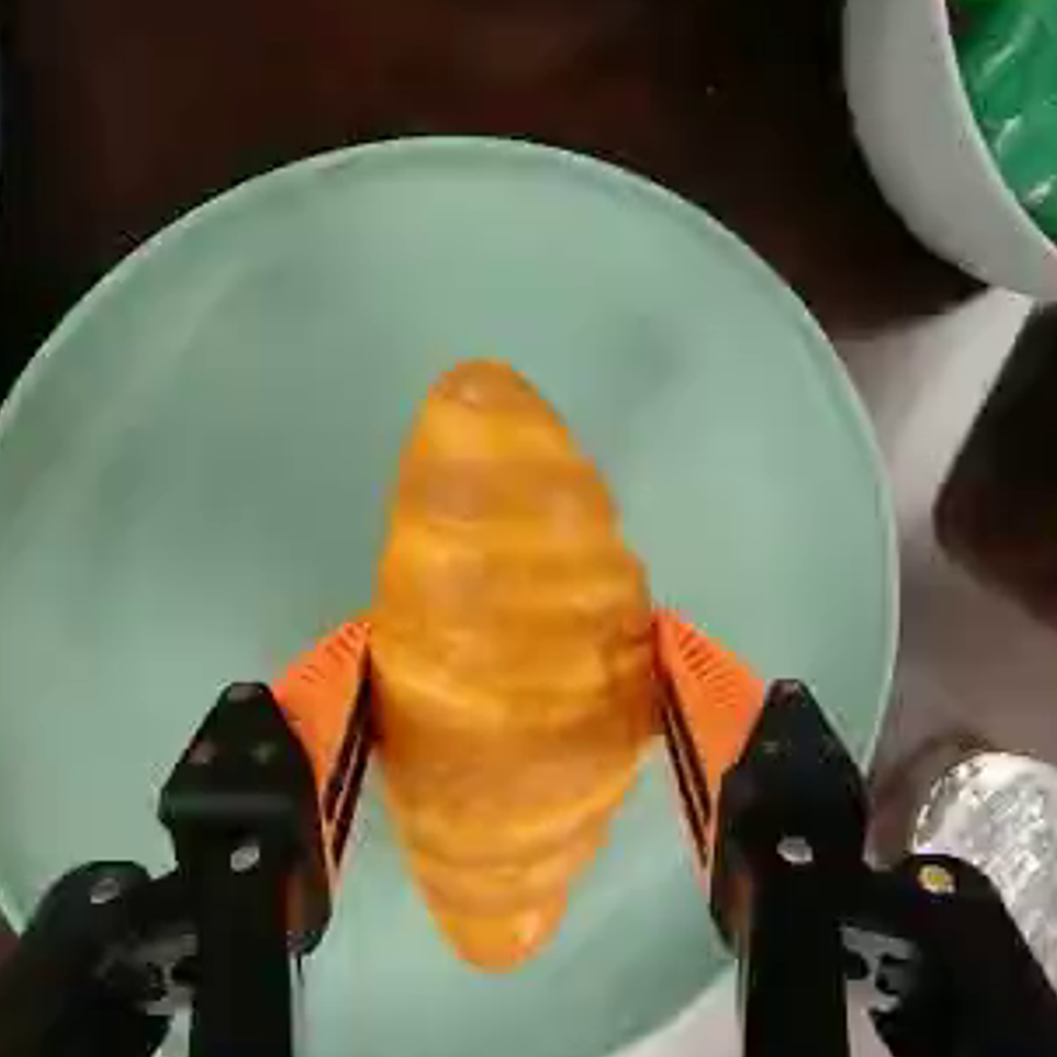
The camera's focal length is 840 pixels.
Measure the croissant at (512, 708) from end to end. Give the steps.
Actual size ≈ 13.4 cm
Edge pixels: (512, 372), (512, 964)
Size in the image = 964 - 372 = 592 px
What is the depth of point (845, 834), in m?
0.125
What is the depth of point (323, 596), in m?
0.216
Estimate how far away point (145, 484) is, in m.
0.196
